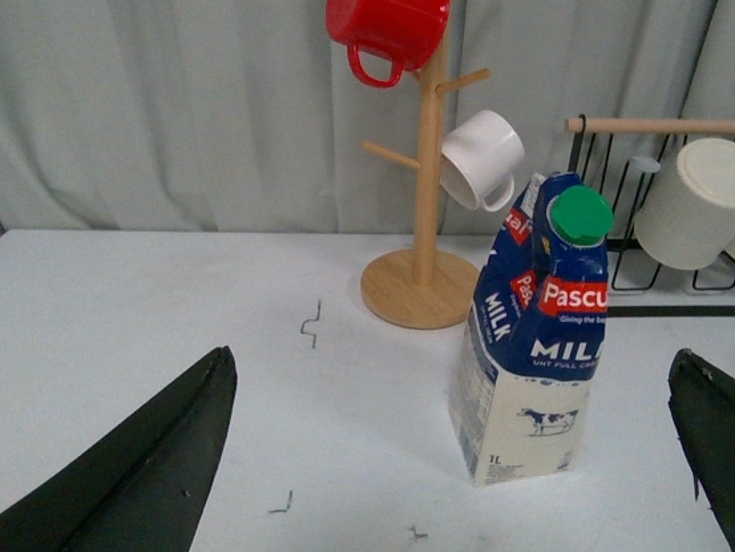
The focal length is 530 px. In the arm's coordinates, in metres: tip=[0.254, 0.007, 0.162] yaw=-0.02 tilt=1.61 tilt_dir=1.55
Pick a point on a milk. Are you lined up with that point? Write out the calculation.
Milk: at (534, 339)
Spot straight below the gripper: below the picture
Gap right in the picture ~ 0.071 m
Gap up in the picture ~ 0.148 m
Picture right, in the arm's axes = (cos(yaw), sin(yaw)) = (cos(-0.02), sin(-0.02)) = (1.000, -0.020)
Picture up, in the arm's axes = (-sin(yaw), cos(yaw)) = (0.020, 1.000)
Move = gap right * picture right + gap up * picture up = 0.071 * (1.000, -0.020) + 0.148 * (0.020, 1.000) = (0.074, 0.147) m
New position = tip + move = (0.254, 0.007) + (0.074, 0.147) = (0.328, 0.154) m
Length of the move = sqrt(0.074**2 + 0.147**2) = 0.165 m
Lined up (within 0.02 m)? 0.165 >= 0.02, so no
